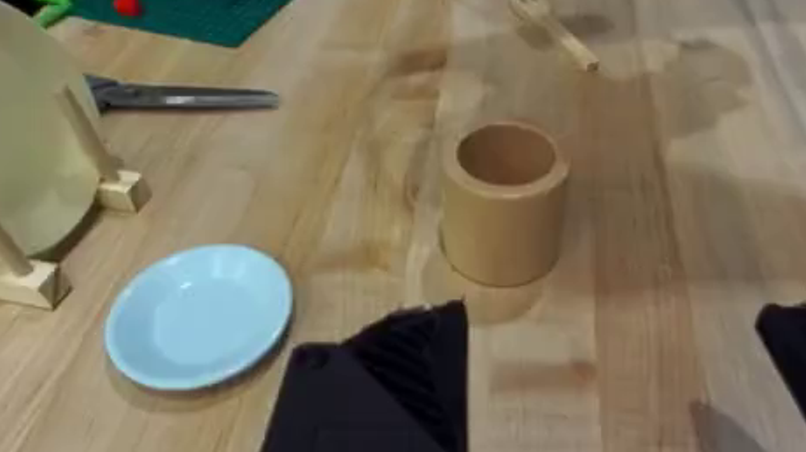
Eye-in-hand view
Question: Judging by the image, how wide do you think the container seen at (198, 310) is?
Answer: 0.078 meters.

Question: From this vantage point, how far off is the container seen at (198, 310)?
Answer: 0.287 meters.

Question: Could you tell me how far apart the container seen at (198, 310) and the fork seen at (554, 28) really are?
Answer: 0.316 meters.

